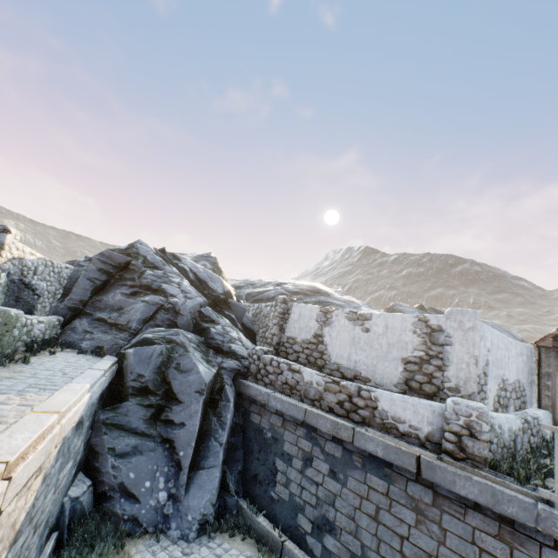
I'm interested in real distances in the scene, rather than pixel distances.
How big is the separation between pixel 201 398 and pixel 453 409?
6.42 meters

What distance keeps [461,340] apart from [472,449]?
2.36 meters

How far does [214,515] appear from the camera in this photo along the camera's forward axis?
7113mm

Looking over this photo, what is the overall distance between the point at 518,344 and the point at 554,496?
18.0 ft

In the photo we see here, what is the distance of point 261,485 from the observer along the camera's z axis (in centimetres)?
775

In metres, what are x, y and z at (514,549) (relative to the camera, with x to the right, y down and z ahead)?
(3.79, 4.35, 4.48)

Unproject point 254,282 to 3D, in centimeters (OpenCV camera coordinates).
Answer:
(-219, 27, 2459)

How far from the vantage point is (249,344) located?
1123 centimetres

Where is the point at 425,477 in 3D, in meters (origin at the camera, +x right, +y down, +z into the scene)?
(2.85, 3.84, 5.41)

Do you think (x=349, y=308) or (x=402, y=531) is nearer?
(x=402, y=531)

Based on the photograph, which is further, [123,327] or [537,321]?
[537,321]

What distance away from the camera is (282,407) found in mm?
8094

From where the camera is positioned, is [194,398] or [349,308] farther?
[349,308]

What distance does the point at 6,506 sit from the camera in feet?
9.27

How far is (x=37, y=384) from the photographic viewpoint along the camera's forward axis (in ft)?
18.0

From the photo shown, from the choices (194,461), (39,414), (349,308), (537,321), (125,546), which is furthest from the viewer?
(537,321)

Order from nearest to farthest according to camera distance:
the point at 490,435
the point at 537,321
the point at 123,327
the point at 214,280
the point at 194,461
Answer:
the point at 490,435 → the point at 194,461 → the point at 123,327 → the point at 214,280 → the point at 537,321

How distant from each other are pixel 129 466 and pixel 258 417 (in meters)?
3.59

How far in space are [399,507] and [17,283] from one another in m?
11.6

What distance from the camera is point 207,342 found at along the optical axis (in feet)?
33.3

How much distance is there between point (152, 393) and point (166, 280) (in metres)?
4.50

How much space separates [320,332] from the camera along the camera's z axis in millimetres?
9438

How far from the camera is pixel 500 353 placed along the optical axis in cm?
762
